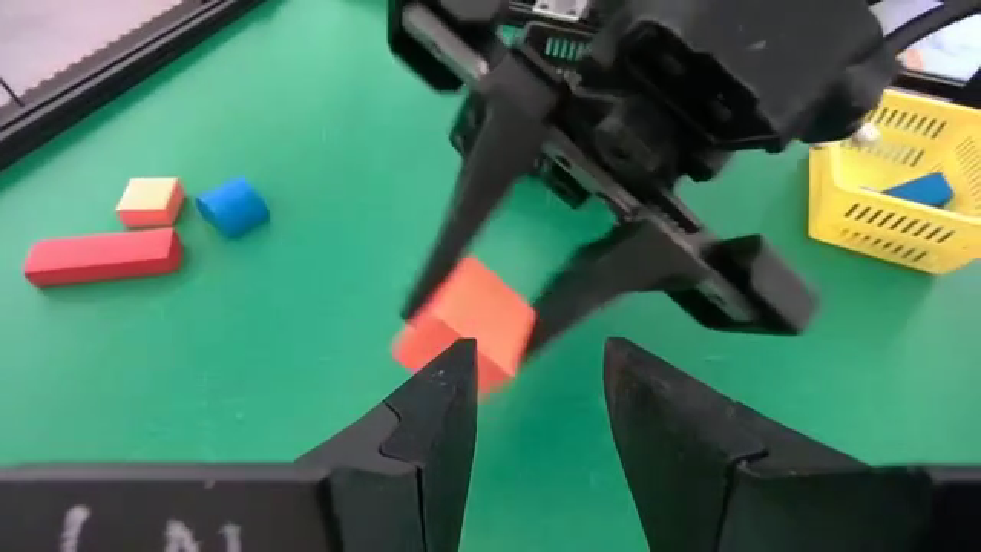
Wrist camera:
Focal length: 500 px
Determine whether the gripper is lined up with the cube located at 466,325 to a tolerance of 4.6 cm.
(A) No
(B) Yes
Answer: B
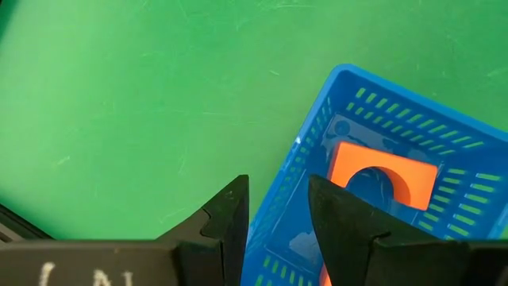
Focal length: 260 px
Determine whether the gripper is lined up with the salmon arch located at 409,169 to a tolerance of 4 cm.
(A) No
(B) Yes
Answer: A
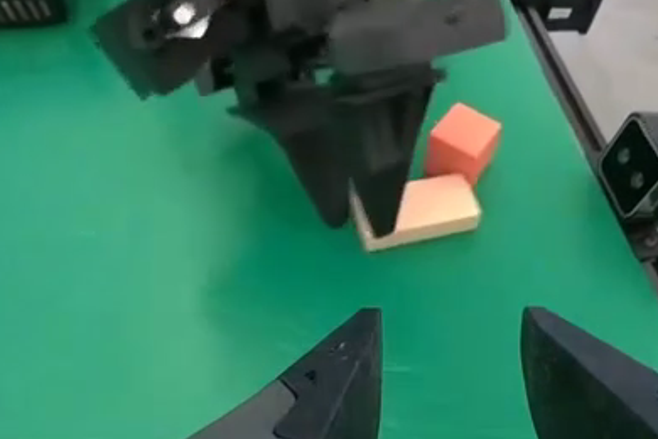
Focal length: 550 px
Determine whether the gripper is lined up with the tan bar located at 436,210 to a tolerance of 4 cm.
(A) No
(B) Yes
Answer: B
